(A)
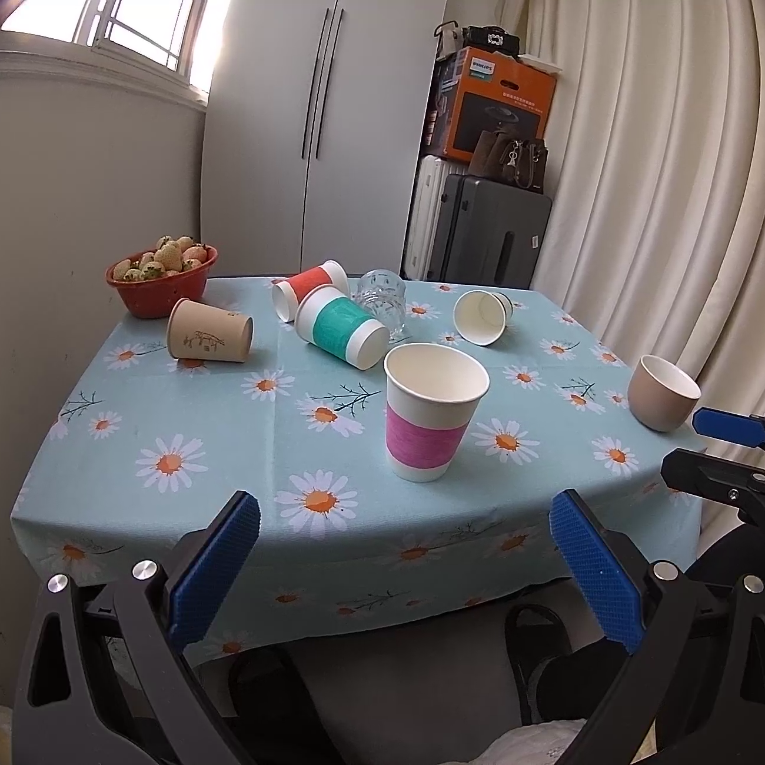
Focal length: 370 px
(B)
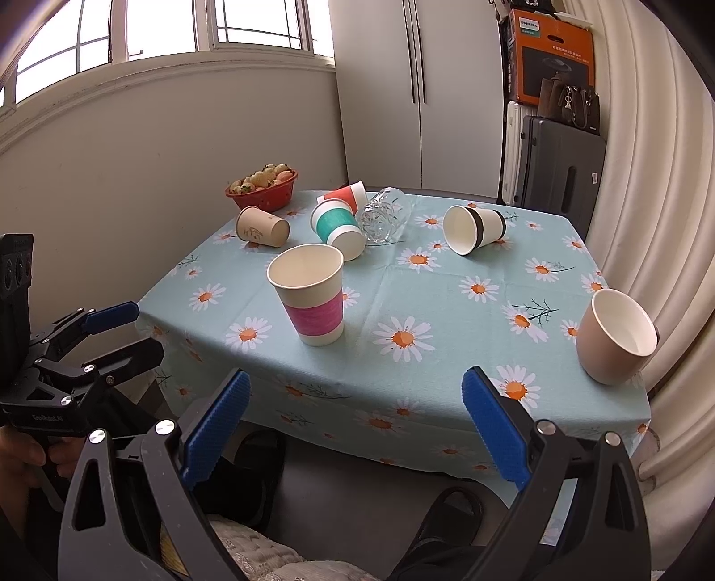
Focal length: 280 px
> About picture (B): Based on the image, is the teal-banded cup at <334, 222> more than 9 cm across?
nope
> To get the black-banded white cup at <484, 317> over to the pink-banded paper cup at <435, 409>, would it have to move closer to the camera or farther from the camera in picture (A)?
closer
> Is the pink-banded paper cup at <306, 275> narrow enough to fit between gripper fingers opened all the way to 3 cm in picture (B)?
nope
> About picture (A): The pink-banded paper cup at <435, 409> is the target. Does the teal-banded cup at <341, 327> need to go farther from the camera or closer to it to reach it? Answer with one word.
closer
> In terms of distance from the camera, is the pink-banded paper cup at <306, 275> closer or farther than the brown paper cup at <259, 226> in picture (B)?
closer
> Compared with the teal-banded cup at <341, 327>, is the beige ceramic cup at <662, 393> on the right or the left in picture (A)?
right
